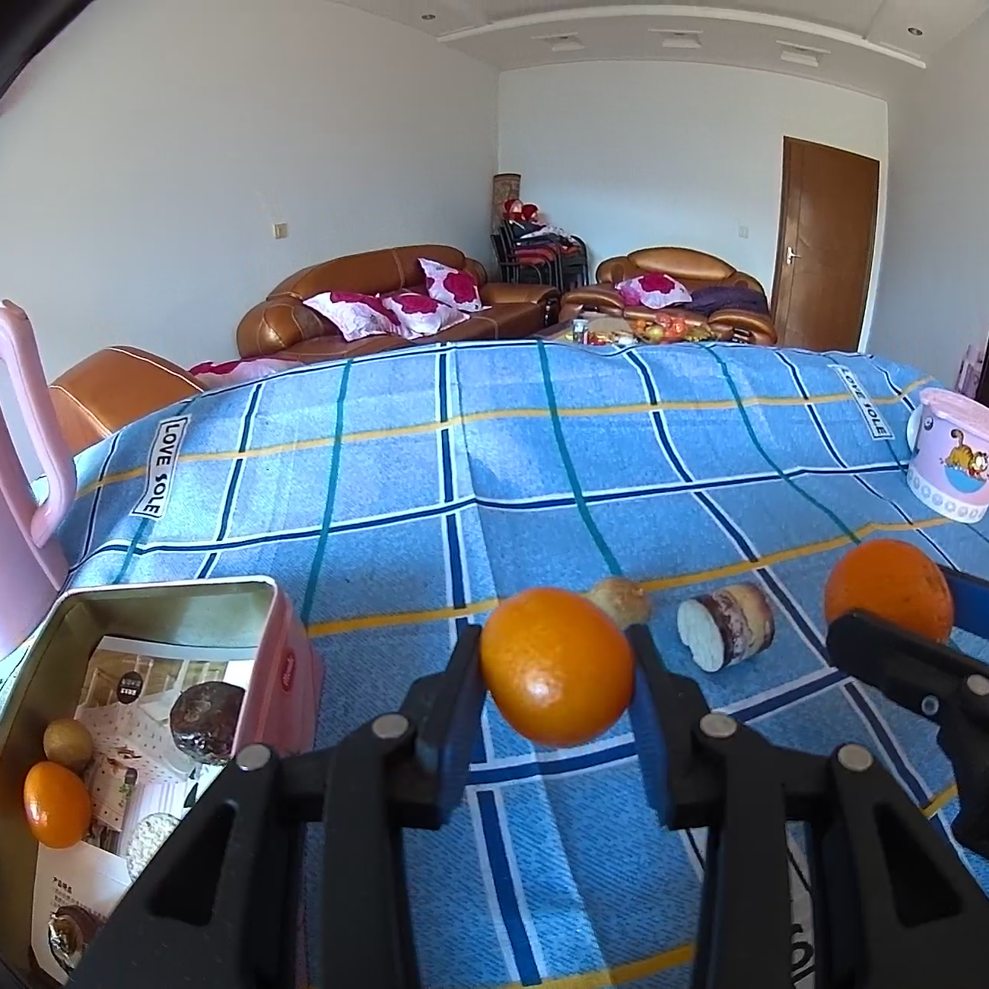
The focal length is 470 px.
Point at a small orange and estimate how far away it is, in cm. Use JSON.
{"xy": [557, 664], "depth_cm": 9.4}
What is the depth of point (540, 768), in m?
0.144
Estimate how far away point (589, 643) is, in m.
0.098
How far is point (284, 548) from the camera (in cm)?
23.7
